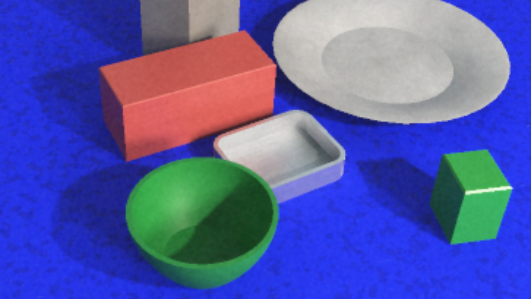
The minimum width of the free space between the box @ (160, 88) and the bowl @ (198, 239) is 53 mm.
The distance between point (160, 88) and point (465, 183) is 203 mm.
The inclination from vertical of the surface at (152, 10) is 0°.
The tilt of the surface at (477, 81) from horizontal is 19°.
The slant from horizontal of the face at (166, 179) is 76°.
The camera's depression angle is 42°.
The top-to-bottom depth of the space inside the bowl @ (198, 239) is 39 mm.
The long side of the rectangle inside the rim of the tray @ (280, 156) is 70 mm.
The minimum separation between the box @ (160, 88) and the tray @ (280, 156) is 14 mm.
